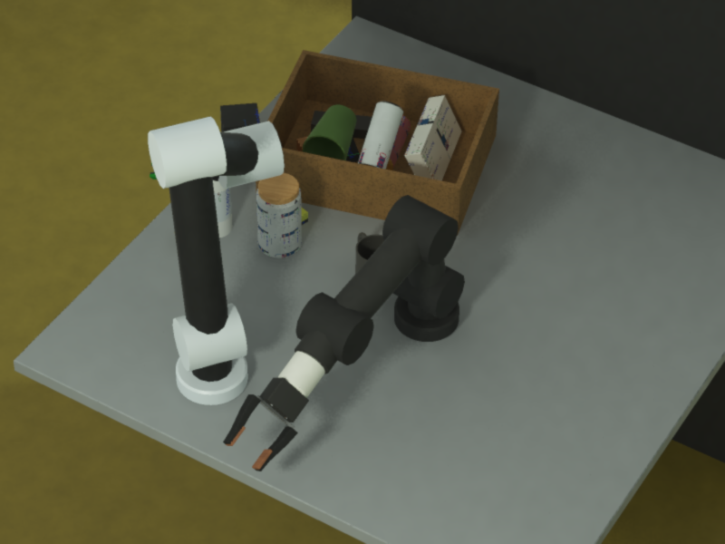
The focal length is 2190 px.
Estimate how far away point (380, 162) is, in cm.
409.6
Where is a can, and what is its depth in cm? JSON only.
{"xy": [381, 135], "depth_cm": 410.4}
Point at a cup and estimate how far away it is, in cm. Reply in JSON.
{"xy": [332, 133], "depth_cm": 414.2}
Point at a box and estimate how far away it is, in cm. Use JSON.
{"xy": [433, 140], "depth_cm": 419.0}
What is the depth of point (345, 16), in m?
5.940
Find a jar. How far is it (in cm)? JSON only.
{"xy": [279, 216], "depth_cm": 398.9}
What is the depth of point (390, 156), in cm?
420.3
